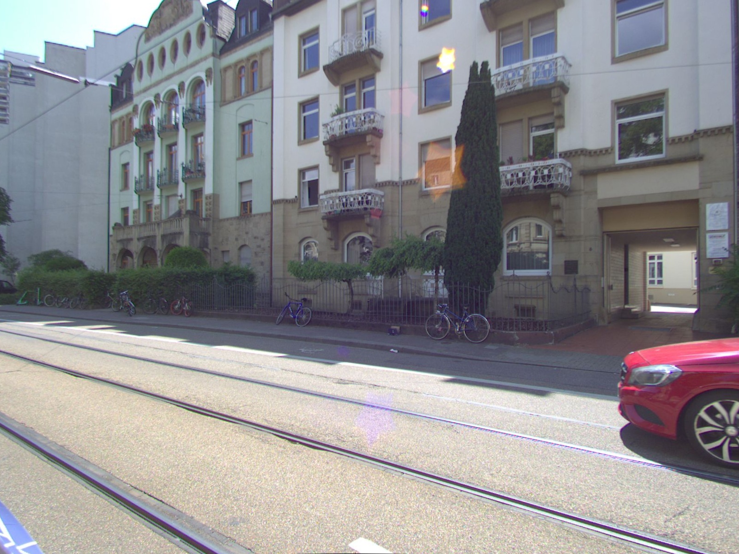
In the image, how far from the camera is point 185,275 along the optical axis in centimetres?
2066

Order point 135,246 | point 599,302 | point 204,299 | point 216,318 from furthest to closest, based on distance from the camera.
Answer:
1. point 135,246
2. point 204,299
3. point 216,318
4. point 599,302

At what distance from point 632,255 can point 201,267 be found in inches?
819

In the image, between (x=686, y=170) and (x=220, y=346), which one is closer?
(x=220, y=346)

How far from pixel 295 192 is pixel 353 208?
5.57m

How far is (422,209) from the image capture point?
19728 mm

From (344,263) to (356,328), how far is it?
570 cm

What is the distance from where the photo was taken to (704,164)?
45.4ft

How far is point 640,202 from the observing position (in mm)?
14793

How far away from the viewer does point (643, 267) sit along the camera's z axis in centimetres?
2573

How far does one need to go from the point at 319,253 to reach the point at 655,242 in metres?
15.2

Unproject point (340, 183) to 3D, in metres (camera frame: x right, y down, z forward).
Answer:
(-1.39, -4.36, 22.08)

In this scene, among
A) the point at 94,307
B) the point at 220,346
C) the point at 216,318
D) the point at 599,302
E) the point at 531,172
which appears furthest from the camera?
the point at 94,307

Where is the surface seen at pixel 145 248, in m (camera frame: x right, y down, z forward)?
(-14.72, -1.82, 29.72)

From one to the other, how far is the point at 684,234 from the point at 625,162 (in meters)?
4.50

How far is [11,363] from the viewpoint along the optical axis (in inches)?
327

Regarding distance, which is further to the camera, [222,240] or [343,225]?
[222,240]

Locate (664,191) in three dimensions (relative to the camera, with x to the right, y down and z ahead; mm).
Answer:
(9018, -2536, 14399)

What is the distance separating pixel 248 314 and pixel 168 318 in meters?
3.83

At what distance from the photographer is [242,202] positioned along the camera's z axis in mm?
27287

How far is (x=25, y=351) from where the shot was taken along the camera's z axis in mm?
10036

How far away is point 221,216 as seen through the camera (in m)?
28.0

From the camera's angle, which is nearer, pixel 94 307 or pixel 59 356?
pixel 59 356
